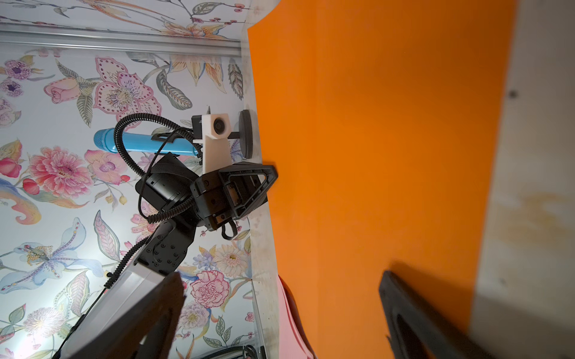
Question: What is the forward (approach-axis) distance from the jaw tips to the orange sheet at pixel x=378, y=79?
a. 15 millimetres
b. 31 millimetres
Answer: b

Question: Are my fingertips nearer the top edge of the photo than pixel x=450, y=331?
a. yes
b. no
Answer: a

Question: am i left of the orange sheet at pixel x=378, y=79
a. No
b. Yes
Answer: b

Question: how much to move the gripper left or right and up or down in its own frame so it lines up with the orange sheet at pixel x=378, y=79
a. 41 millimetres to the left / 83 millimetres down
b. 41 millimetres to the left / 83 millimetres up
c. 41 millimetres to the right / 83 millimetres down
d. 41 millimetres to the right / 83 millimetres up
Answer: d

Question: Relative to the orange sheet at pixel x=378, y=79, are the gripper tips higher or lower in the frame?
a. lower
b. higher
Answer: a

